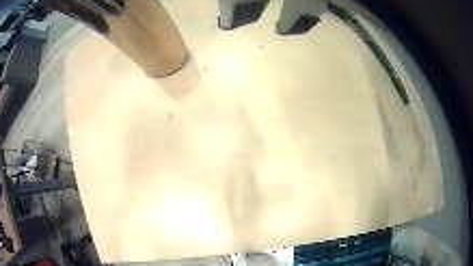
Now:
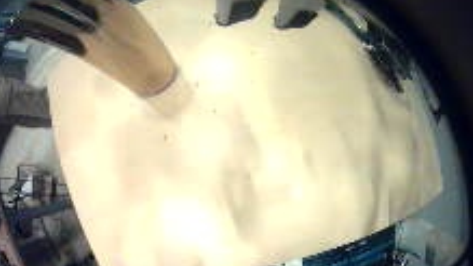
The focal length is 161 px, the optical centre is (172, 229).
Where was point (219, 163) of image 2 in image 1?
[220, 145]
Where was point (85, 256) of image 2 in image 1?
[81, 237]
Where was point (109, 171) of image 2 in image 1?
[114, 146]
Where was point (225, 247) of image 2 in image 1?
[218, 228]
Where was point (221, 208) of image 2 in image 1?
[217, 189]
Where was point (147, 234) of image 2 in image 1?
[144, 209]
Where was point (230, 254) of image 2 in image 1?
[223, 236]
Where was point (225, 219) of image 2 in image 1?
[221, 200]
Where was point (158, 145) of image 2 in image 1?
[164, 124]
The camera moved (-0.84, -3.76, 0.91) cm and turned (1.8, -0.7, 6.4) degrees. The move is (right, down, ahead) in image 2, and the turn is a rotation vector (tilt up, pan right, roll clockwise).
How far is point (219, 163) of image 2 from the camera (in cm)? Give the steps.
In image 1: (220, 145)
Lens distortion: too large to triangulate
Depth by eye ≈ 26.1 cm
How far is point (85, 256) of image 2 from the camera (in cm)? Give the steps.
In image 1: (81, 237)
Lens distortion: too large to triangulate
Depth by eye ≈ 153.9 cm
